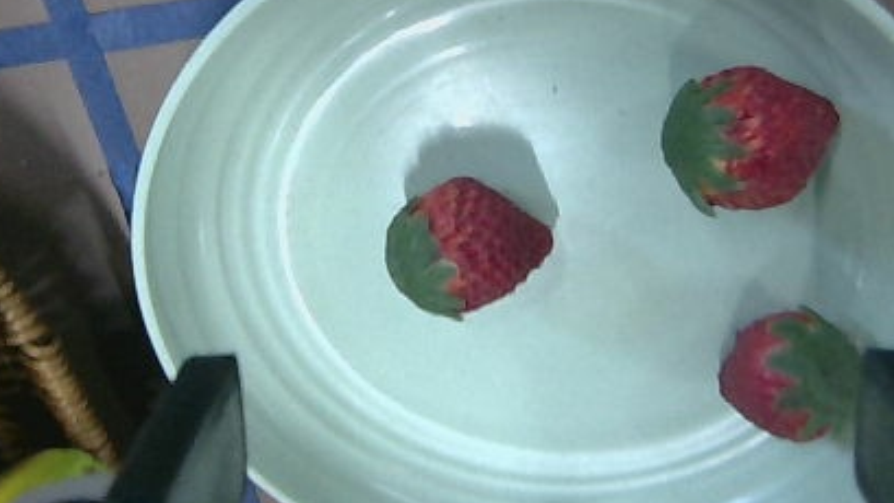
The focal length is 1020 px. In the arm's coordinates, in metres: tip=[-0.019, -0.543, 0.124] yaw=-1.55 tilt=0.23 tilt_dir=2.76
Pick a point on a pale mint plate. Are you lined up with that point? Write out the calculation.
Pale mint plate: pixel (547, 442)
Spot straight below the gripper: (563, 138)
Offset right in the image: about -0.004 m
Offset up in the image: about -0.094 m
Image right, in the arm's axes = (cos(yaw), sin(yaw)) = (cos(-1.55), sin(-1.55)) = (0.021, -1.000)
Image up, in the arm's axes = (-sin(yaw), cos(yaw)) = (1.000, 0.021)
Move = offset right * image right + offset up * image up = -0.004 * (0.021, -1.000) + (-0.094) * (1.000, 0.021) = (-0.094, 0.002) m
Goal = tip + move = (-0.019, -0.543) + (-0.094, 0.002) = (-0.113, -0.541) m
Length of the move = sqrt((-0.094)^2 + 0.002^2) = 0.094 m
Lined up (within 0.02 m)? 0.094 >= 0.02, so no
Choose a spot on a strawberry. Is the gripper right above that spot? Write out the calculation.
Strawberry: pixel (464, 243)
Spot straight below the gripper: (563, 138)
Offset right in the image: about -0.020 m
Offset up in the image: about -0.015 m
Image right, in the arm's axes = (cos(yaw), sin(yaw)) = (cos(-1.55), sin(-1.55)) = (0.021, -1.000)
Image up, in the arm's axes = (-sin(yaw), cos(yaw)) = (1.000, 0.021)
Move = offset right * image right + offset up * image up = -0.020 * (0.021, -1.000) + (-0.015) * (1.000, 0.021) = (-0.015, 0.020) m
Goal = tip + move = (-0.019, -0.543) + (-0.015, 0.020) = (-0.034, -0.523) m
Length of the move = sqrt((-0.015)^2 + 0.020^2) = 0.025 m
Lined up (within 0.02 m)? 0.025 >= 0.02, so no
